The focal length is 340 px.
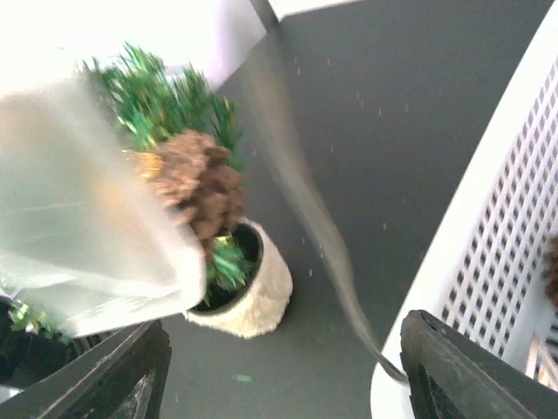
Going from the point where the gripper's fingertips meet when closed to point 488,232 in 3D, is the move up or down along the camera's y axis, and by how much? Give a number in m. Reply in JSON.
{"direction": "up", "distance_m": 0.021}

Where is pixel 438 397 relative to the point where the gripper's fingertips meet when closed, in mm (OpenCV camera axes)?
(35, 10, -17)

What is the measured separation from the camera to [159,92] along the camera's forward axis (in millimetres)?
192

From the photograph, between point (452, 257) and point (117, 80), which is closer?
point (452, 257)

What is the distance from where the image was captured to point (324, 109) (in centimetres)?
49.0

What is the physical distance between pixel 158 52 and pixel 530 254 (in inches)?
28.67

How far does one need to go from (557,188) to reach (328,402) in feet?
0.745

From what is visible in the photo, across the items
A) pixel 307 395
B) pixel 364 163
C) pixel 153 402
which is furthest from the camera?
pixel 364 163

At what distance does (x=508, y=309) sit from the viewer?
0.207 metres

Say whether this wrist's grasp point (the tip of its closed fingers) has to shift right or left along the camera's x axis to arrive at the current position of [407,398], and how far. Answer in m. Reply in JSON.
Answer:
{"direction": "right", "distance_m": 0.055}

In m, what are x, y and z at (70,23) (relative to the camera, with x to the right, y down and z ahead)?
(-0.364, -0.332, 0.598)

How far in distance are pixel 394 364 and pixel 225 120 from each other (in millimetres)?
203

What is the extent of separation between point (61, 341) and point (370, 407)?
1.323 feet

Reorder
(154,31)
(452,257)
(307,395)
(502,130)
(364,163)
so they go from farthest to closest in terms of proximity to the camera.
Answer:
1. (154,31)
2. (364,163)
3. (307,395)
4. (502,130)
5. (452,257)

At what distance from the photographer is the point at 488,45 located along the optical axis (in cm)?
39.3

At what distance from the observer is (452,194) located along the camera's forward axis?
12.11 inches

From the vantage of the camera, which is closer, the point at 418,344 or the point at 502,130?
the point at 418,344

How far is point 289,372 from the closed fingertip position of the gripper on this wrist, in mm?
222

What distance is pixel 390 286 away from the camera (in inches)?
11.38

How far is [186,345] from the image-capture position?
0.368m

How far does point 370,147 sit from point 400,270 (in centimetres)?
16.3

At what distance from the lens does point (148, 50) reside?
0.691 metres

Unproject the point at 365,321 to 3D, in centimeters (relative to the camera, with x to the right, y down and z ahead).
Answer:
(7.5, 9.2, 28.2)

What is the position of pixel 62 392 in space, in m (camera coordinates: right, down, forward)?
(-0.035, 0.030, 0.055)

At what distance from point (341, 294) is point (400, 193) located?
4.62 inches

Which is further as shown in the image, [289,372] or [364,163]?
[364,163]

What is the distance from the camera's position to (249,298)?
276mm
